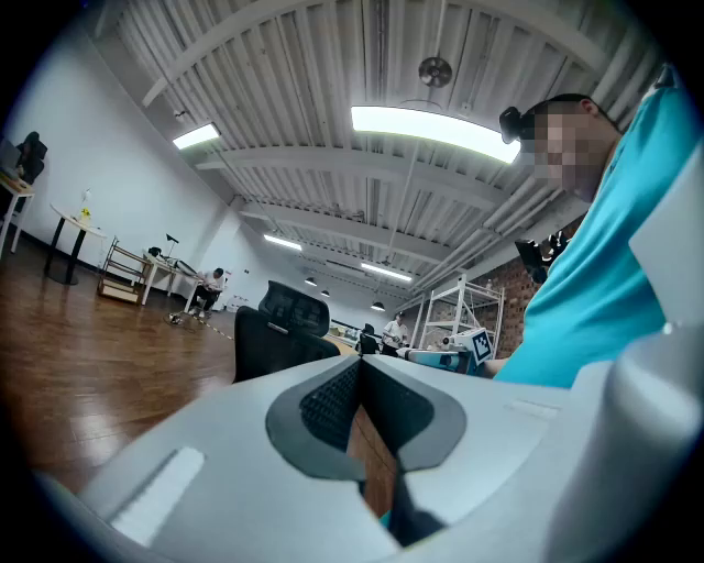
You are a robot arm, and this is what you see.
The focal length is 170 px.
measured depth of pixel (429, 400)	6.1cm
